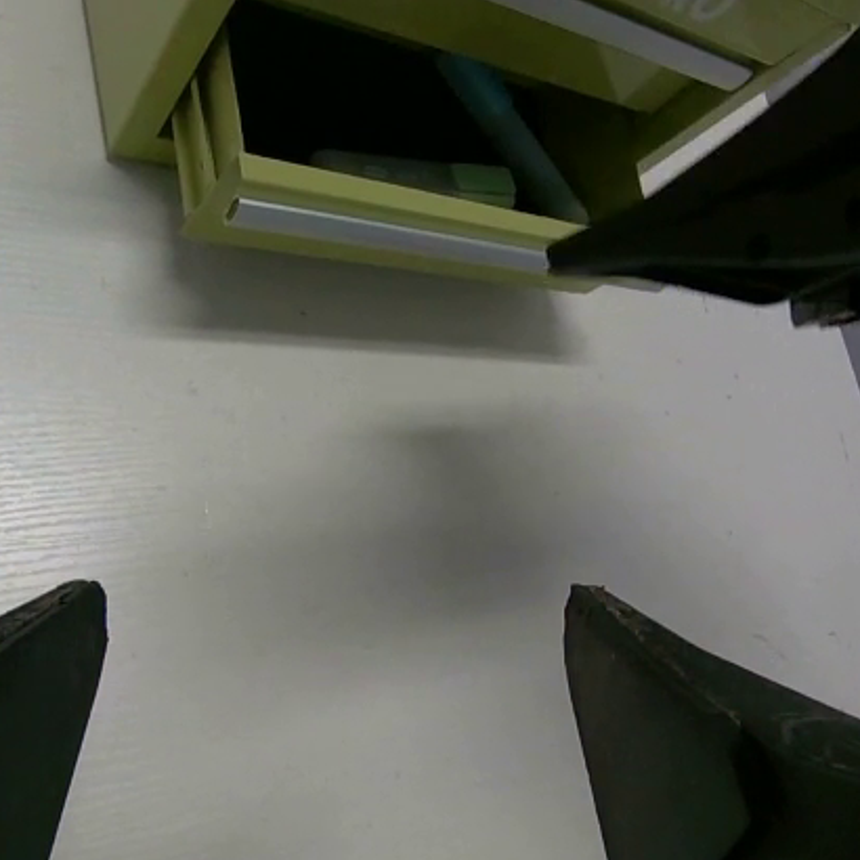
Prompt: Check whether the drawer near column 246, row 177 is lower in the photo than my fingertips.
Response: no

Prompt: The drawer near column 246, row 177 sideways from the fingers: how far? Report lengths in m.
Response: left by 0.034 metres

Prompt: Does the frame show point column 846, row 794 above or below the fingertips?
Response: below

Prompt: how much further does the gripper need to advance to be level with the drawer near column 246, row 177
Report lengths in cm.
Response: around 17.8 centimetres

